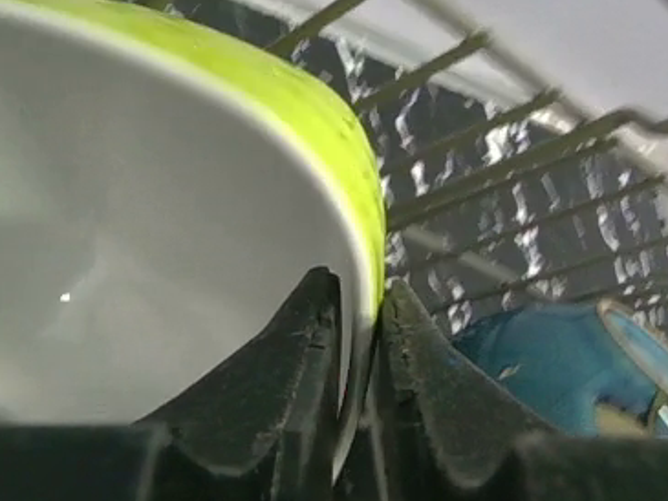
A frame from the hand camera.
| point [518, 357] z distance from camera | 0.258 m. |
| depth to point [436, 394] | 0.090 m. |
| point [601, 395] vs point [268, 487] nearer | Point [268, 487]. |
| estimated depth of point [487, 11] | 0.462 m. |
| depth order point [500, 448] vs point [119, 373] - farther | Point [119, 373]. |
